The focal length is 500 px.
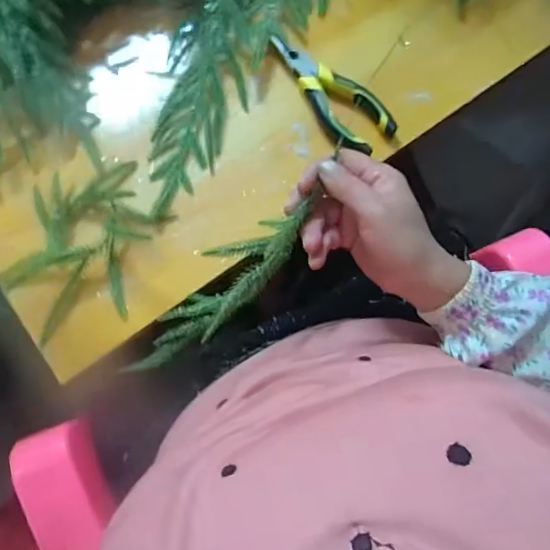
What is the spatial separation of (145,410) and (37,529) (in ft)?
0.385

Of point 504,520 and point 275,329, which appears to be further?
point 275,329

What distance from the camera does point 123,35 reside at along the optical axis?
1.601 feet

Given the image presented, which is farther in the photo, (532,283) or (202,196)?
(202,196)

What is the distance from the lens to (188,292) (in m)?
0.431

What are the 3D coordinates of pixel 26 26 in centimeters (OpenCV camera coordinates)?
(-20.8, -20.7, 42.1)

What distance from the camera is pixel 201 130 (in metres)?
0.456

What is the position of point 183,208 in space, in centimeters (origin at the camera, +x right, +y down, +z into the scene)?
(-8.1, -5.9, 44.5)

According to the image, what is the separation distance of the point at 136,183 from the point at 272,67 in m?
0.169

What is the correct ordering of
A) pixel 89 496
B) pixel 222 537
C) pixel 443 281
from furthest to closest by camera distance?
pixel 89 496
pixel 443 281
pixel 222 537

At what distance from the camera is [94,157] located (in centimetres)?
45.7

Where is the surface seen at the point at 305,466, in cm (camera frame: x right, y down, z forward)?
(1.6, 10.5, 27.4)

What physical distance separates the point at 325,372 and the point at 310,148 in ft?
0.674

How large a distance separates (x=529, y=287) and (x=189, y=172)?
295 mm

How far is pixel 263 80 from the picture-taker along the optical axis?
1.551 feet

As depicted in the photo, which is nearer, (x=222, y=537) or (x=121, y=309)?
(x=222, y=537)

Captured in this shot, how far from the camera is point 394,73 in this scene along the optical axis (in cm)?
48.2

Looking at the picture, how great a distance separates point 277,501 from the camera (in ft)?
0.851

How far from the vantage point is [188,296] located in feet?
1.400

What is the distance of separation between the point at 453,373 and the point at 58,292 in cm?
31.8

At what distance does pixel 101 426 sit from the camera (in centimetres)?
44.5

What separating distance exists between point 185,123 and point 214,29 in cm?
9.1

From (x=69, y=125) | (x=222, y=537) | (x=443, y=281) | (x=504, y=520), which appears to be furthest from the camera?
(x=69, y=125)
